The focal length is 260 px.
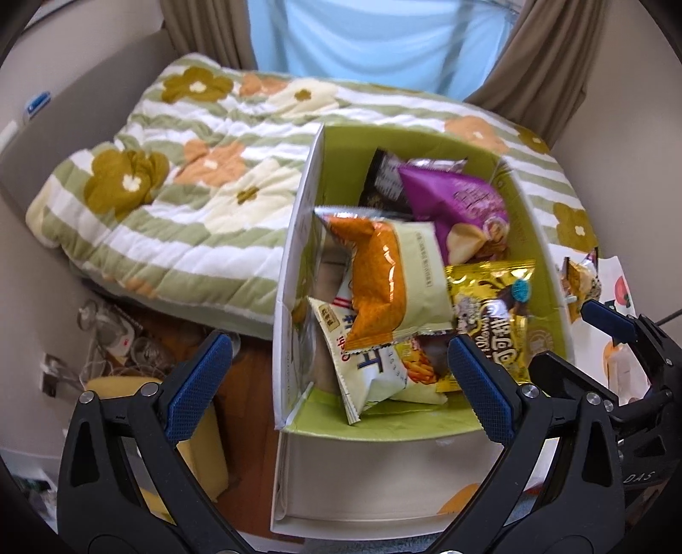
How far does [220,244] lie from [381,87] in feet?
3.02

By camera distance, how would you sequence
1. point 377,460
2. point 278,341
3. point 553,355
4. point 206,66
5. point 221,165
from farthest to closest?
point 206,66, point 221,165, point 377,460, point 278,341, point 553,355

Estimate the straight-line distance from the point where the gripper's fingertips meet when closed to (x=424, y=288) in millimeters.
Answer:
80

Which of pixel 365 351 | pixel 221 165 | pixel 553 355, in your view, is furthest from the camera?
pixel 221 165

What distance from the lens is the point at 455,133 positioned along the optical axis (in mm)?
836

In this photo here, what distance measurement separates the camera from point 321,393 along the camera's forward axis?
23.5cm

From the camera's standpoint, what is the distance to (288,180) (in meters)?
0.65

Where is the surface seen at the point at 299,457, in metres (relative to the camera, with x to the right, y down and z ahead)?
(-0.042, 0.199, 0.210)

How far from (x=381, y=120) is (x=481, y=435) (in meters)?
0.94

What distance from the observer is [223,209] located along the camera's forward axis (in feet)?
1.95

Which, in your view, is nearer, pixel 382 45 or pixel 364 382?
pixel 364 382

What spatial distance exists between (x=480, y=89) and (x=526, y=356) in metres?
1.32

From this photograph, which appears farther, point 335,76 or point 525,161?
point 335,76

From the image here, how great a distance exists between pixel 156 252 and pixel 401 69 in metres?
1.39

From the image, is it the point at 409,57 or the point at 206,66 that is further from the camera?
the point at 409,57

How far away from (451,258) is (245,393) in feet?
2.96

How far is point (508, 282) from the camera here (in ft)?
0.63

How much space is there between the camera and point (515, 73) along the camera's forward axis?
80.2 centimetres

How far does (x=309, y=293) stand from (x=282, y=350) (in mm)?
102

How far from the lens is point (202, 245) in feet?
1.71

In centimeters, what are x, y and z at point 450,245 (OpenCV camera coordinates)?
(10.1, -1.5, 22.8)

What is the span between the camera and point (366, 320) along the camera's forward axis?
0.580ft

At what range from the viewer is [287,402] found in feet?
0.51

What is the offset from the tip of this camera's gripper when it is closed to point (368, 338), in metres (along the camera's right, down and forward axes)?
(0.020, 0.020, 0.052)

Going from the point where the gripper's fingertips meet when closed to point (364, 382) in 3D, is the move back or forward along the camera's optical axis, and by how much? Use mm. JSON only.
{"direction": "forward", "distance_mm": 41}

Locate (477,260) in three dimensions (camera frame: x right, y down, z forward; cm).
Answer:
(13.1, -0.1, 22.8)

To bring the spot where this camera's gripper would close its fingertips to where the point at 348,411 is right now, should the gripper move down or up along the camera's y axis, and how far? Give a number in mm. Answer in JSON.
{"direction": "down", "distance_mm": 69}
